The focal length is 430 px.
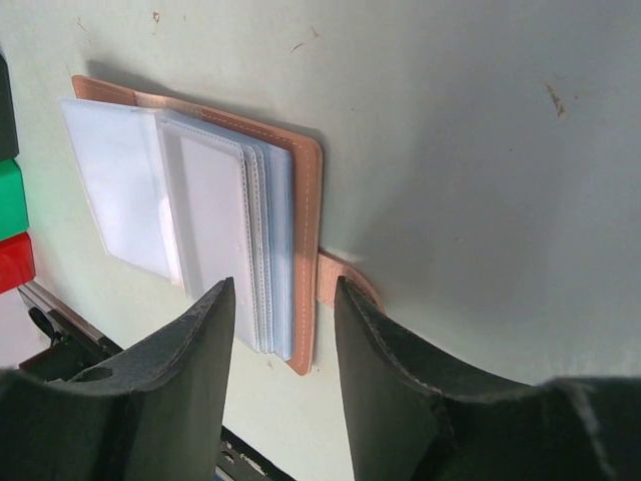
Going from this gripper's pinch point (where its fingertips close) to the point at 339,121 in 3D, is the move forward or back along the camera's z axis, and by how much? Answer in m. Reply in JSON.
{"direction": "back", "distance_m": 0.022}

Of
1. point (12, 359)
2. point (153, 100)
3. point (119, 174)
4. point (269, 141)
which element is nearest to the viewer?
point (269, 141)

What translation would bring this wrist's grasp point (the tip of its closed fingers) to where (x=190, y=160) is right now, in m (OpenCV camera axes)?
(-0.038, -0.048, 0.016)

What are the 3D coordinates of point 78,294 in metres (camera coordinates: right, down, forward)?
(-0.249, 0.055, 0.424)

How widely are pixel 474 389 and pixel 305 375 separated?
140mm

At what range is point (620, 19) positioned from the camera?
7.9 centimetres

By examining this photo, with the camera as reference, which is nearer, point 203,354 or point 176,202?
point 203,354

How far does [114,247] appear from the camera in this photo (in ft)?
0.787

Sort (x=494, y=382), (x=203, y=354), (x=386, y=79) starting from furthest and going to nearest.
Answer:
(x=386, y=79), (x=203, y=354), (x=494, y=382)

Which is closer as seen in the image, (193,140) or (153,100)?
(193,140)

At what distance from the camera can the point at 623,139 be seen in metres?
0.086

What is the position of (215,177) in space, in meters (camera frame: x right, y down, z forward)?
(-0.039, -0.023, 0.158)

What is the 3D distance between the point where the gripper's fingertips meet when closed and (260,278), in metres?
0.021

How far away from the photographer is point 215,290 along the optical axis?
129mm

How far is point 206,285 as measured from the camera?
0.197 meters

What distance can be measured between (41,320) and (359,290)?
54.9 cm

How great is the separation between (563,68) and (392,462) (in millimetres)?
80

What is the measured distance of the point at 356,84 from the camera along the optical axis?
11.8cm

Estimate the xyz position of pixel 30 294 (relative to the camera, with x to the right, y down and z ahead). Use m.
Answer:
(-0.432, 0.080, 0.607)

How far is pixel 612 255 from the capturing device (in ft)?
0.312

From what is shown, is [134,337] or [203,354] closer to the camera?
[203,354]

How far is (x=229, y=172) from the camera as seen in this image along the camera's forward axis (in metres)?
0.151

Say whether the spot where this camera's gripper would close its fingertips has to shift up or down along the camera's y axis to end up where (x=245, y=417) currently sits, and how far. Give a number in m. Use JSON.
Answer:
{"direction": "down", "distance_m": 0.092}

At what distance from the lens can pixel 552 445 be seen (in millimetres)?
36

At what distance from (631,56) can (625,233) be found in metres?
0.034

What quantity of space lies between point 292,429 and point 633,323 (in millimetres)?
172

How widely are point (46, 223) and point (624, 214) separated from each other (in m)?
0.451
